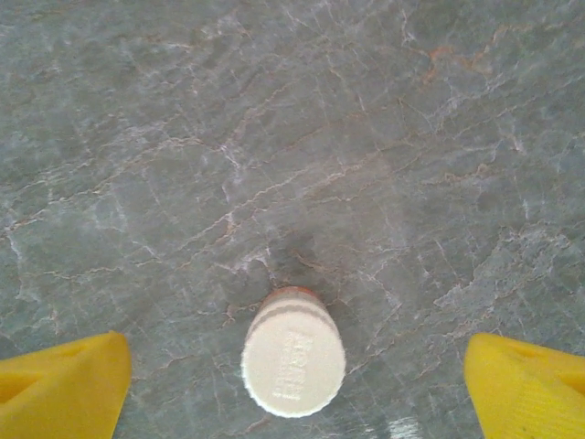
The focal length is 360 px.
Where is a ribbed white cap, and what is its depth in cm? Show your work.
Position in the image: (295, 366)
Edges: (246, 337), (344, 370)
Apparent span = √((344 - 246)² + (370 - 337)²) = 103 px
True span ≈ 4.1 cm
Depth = focal length · true span / apparent span = 360 · 4.1 / 103 = 14.3 cm
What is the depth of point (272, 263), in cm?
22.4
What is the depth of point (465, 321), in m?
0.222
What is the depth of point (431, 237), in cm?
22.7
